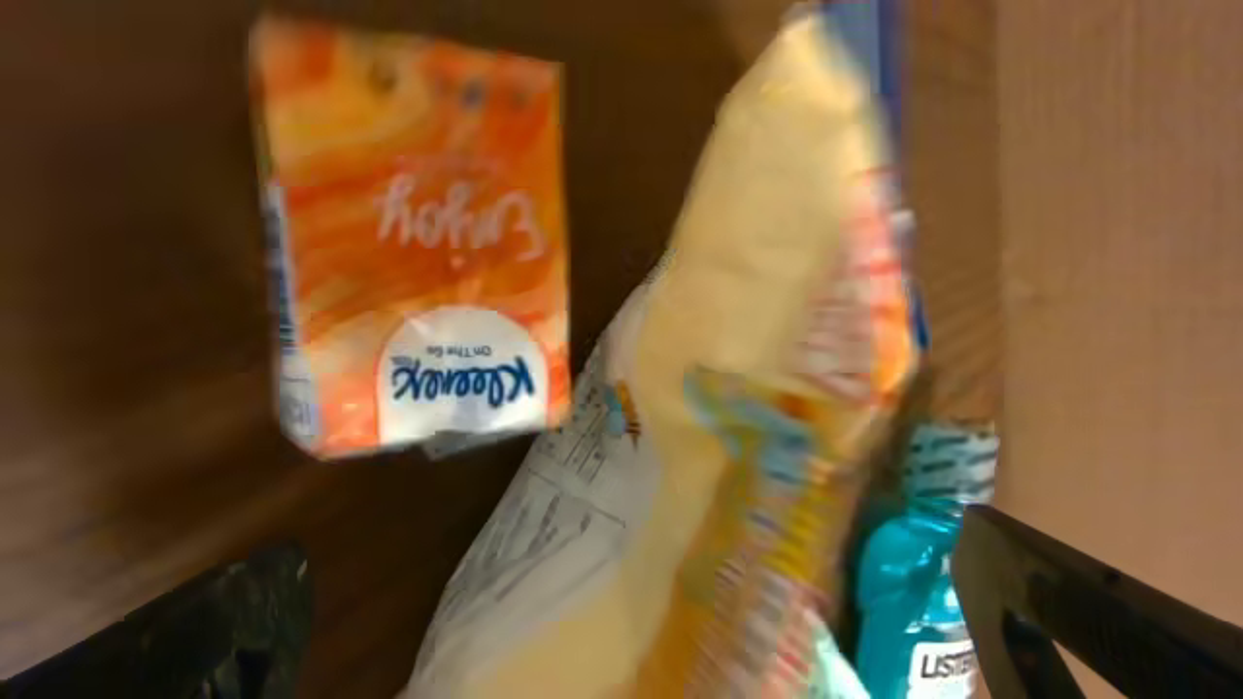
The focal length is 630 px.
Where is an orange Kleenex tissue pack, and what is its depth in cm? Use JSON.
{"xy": [408, 123], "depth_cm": 11.6}
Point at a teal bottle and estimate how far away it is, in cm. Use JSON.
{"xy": [917, 651], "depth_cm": 23.9}
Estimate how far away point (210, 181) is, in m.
0.121
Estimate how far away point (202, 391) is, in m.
0.122
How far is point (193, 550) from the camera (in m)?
0.122
